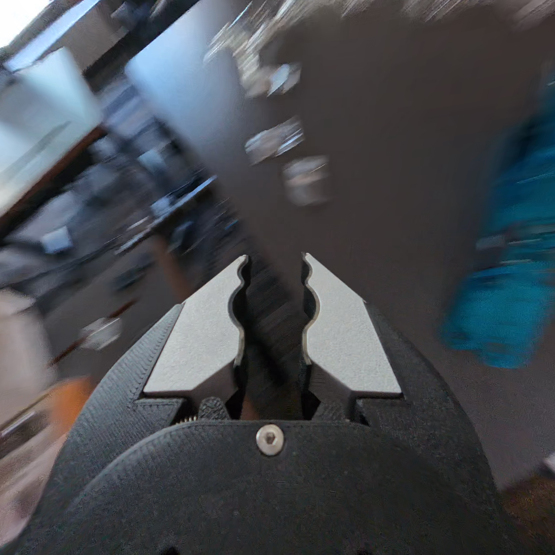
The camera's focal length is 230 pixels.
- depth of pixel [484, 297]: 0.180 m
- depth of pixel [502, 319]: 0.158 m
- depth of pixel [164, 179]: 1.767 m
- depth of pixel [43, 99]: 1.203 m
